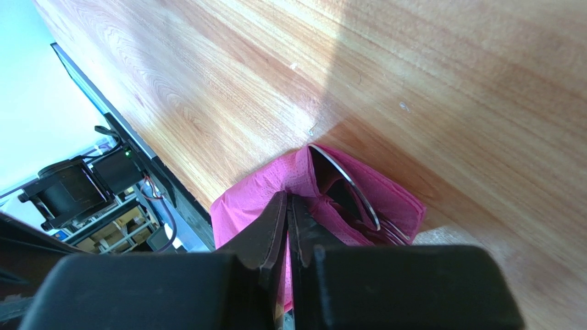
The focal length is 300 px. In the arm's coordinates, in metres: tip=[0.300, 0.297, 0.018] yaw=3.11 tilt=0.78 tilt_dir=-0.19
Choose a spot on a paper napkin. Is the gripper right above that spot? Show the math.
Paper napkin: pixel (255, 195)
Where the gripper would land: (298, 189)
Error right in the image ≈ -0.022 m
Error up in the image ≈ -0.012 m
Image right, in the arm's axes = (cos(yaw), sin(yaw)) = (cos(3.11), sin(3.11)) = (-1.000, 0.032)
Image up, in the arm's axes = (-sin(yaw), cos(yaw)) = (-0.032, -1.000)
Move = error right × image right + error up × image up = -0.022 × (-1.000, 0.032) + (-0.012) × (-0.032, -1.000) = (0.022, 0.011) m
Goal = tip + move = (0.300, 0.297) + (0.022, 0.011) = (0.322, 0.308) m
Length of the move = √(0.022² + 0.011²) = 0.025 m
Lined up (within 0.02 m)? 0.025 ≥ 0.02, so no
